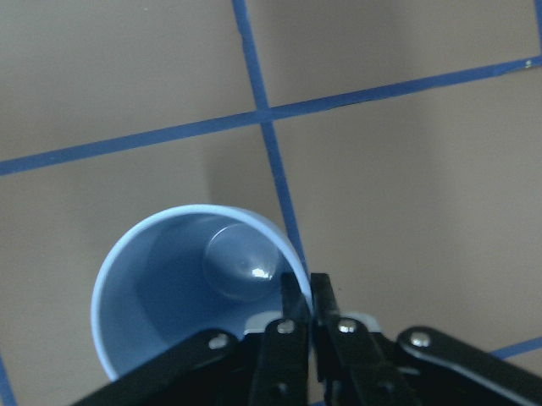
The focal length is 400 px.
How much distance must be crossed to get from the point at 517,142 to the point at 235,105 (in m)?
0.238

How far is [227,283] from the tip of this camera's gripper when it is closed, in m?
0.101

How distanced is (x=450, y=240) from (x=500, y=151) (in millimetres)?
86

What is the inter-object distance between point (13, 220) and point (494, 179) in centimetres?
37.7

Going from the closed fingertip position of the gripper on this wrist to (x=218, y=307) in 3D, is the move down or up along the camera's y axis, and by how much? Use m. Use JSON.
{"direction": "down", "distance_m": 0.024}

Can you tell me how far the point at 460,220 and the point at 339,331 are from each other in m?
0.258

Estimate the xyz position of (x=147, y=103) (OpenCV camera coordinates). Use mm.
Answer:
(-96, -72, 291)

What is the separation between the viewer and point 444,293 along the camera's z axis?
33.3 cm

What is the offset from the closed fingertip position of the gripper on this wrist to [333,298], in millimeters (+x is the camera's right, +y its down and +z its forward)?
(7, -6, -24)

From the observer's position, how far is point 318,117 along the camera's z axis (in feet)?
1.012

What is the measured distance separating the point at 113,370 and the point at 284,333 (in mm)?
87

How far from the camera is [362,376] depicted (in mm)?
85

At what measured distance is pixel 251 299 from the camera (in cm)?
24.7

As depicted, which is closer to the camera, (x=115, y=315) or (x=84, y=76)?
(x=115, y=315)

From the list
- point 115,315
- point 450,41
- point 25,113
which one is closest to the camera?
point 115,315

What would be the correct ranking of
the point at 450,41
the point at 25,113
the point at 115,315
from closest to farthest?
the point at 115,315
the point at 25,113
the point at 450,41

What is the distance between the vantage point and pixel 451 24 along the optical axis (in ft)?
1.042

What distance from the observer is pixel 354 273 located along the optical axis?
0.322 meters

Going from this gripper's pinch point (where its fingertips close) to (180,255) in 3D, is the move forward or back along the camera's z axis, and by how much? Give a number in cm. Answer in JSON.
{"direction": "forward", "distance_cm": 6.3}

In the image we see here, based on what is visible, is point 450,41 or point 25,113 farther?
point 450,41

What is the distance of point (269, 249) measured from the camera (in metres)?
0.242

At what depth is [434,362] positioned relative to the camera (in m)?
0.097

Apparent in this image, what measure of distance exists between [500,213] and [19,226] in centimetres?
37.9

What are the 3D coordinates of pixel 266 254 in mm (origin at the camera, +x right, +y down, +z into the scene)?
(-7, 32, 243)

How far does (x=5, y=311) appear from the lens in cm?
29.0

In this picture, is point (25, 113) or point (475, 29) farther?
point (475, 29)

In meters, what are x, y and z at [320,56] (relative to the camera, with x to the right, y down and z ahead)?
(0.033, -0.112, 0.305)
